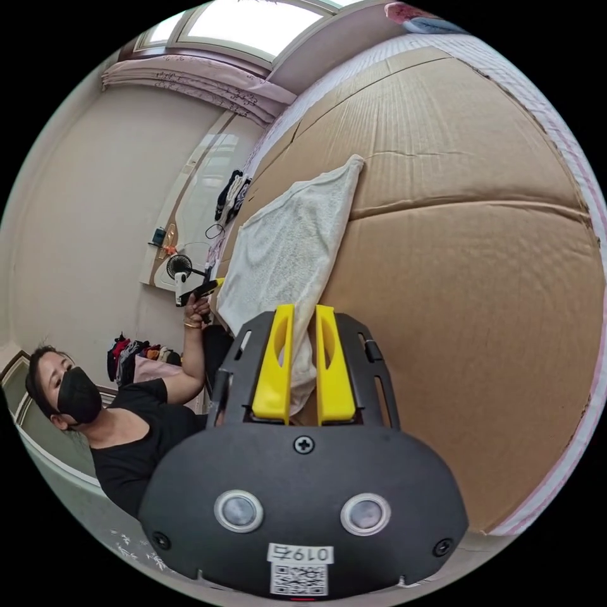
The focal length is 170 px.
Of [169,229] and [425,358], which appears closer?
[425,358]

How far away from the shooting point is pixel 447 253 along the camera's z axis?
23.9 centimetres

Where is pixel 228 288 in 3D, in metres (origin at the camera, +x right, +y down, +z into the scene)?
(-0.641, -0.202, 1.415)

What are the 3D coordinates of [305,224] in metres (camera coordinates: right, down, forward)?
(0.009, -0.311, 0.585)

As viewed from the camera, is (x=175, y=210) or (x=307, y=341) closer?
(x=307, y=341)

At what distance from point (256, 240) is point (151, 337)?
13.844 feet

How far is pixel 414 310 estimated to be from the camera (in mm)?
283

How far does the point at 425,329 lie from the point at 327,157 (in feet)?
2.810

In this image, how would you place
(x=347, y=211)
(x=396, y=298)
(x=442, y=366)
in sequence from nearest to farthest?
(x=442, y=366) < (x=396, y=298) < (x=347, y=211)

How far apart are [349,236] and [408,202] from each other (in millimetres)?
181

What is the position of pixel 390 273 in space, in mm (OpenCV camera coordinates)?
(183, -80, 336)

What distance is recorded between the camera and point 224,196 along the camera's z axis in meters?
2.273

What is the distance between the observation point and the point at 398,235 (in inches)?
12.96

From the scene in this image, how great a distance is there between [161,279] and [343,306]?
4.236 m

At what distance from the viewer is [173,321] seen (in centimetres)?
355.1

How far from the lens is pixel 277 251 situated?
29.76 inches

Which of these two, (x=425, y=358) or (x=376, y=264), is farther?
(x=376, y=264)

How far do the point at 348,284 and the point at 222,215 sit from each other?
3.219m

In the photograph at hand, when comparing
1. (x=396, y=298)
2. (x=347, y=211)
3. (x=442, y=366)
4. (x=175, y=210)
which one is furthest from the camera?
(x=175, y=210)

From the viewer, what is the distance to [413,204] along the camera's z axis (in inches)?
11.92

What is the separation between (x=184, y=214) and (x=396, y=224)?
14.409 ft

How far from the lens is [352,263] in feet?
1.398

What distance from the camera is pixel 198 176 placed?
2957 millimetres
